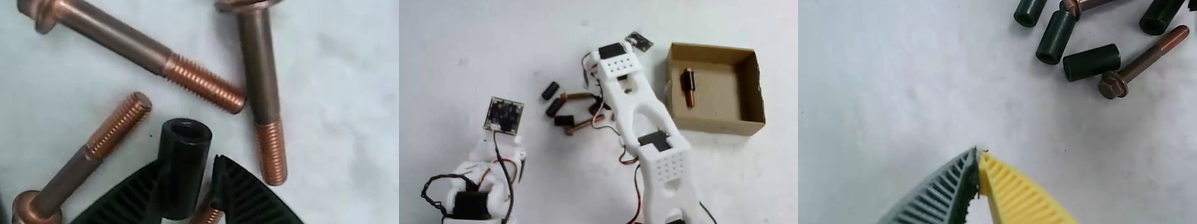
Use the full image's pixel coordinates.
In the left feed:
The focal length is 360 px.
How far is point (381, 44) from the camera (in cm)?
11.8
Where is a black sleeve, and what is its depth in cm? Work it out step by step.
Location: (182, 175)
Edge pixels: (168, 218), (190, 119)
Size in the image = √((190 - 168)² + (218 - 119)²) = 101 px
Real size ≈ 3.7 cm
Depth = focal length × real size / size in the image = 360 × 3.7 / 101 = 13.2 cm
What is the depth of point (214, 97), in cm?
12.7
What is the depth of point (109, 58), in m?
0.132
